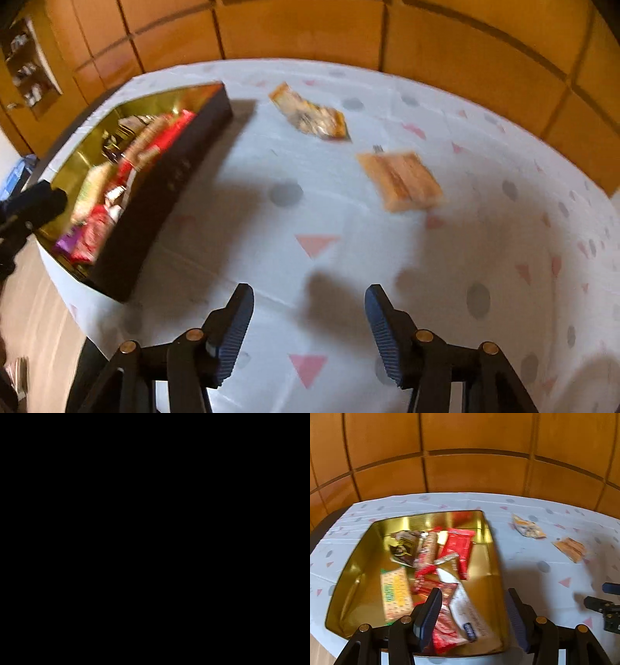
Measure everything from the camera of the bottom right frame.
**Question:** For point (449, 435) and the gold-lined tin box at pixel (356, 576), how much farther from the camera is the first? Tell me briefly.
**Answer:** Point (449, 435) is farther by 177 millimeters.

**Question:** In terms of distance from the camera, does point (577, 444) exceed the yellow cracker pack at pixel (395, 592)?
**Answer:** yes

**Question:** Nearer to camera: point (366, 589), or point (524, 436)? Tell me briefly.
**Answer:** That would be point (366, 589).

**Question:** point (536, 468) vs point (359, 596), which is further away
Tell me briefly.
**Answer:** Point (536, 468) is further.

**Question:** From the camera, how far is point (477, 503)? Tell me briefly.
**Answer:** Roughly 452 millimeters from the viewpoint.

**Question:** How far is the gold-lined tin box at pixel (356, 576) located from the yellow cracker pack at pixel (395, 592)? Tell me briefly.
**Answer:** The distance is about 123 millimeters.

